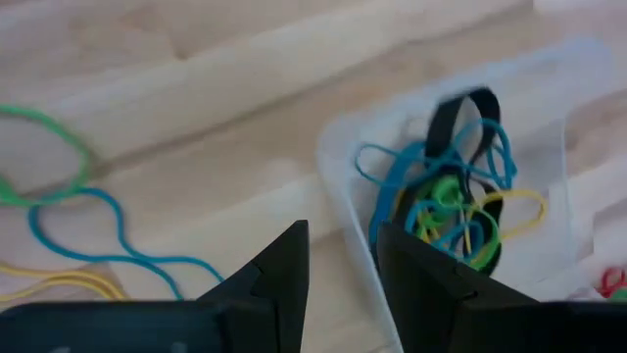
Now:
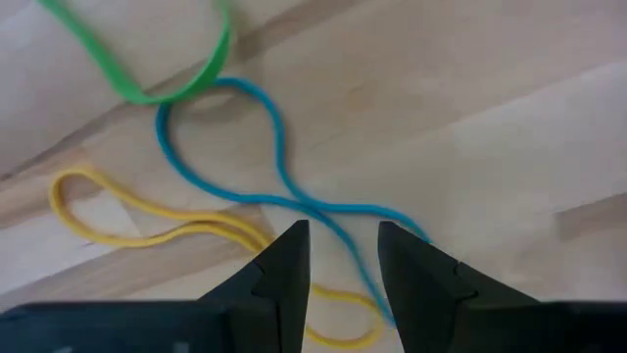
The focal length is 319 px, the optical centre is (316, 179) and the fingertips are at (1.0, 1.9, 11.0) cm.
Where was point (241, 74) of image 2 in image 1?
[96, 185]
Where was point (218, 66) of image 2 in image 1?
[80, 180]
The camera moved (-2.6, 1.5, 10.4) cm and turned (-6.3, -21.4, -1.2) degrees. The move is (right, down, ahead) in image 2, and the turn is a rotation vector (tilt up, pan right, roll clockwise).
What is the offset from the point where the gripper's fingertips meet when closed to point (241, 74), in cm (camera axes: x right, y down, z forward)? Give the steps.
In image 1: (96, 185)
Lens distortion: small
Without the rotation = (96, 185) rotated by (6.3, 21.4, 1.2) degrees = (241, 148)
Disparity in y = 148 - 74 = 74 px
Pixels from centre = 148 - 179 = -31 px
Depth = (focal length · move down - pixels from centre · move ahead) / disparity = (319 · 1.5 - (-31) · 10.4) / 74 = (478.5 - (-322.4)) / 74 = 800.9 / 74 = 10.8 cm
Right of the camera = (x - centre x) · depth / focal length = (241 - 316) · 10.8 / 319 = -2.5 cm
Down from the camera = (y - centre y) · depth / focal length = (74 - 179) · 10.8 / 319 = -3.6 cm
Offset = (right, down, depth) - fingertips = (-2.5, -3.6, 10.8) - (1.0, 1.9, 11.0) = (-3.5, -5.5, -0.2) cm
Between the fingers? no
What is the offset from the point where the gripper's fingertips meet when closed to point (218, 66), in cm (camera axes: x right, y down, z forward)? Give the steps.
In image 1: (80, 180)
Lens distortion: small
Without the rotation = (80, 180) rotated by (6.3, 21.4, 1.2) degrees = (230, 144)
Disparity in y = 144 - 66 = 78 px
Pixels from centre = 144 - 179 = -35 px
Depth = (focal length · move down - pixels from centre · move ahead) / disparity = (319 · 1.5 - (-35) · 10.4) / 78 = (478.5 - (-364)) / 78 = 842.5 / 78 = 10.8 cm
Right of the camera = (x - centre x) · depth / focal length = (218 - 316) · 10.8 / 319 = -3.3 cm
Down from the camera = (y - centre y) · depth / focal length = (66 - 179) · 10.8 / 319 = -3.8 cm
Offset = (right, down, depth) - fingertips = (-3.3, -3.8, 10.8) - (1.0, 1.9, 11.0) = (-4.3, -5.7, -0.2) cm
Between the fingers? no
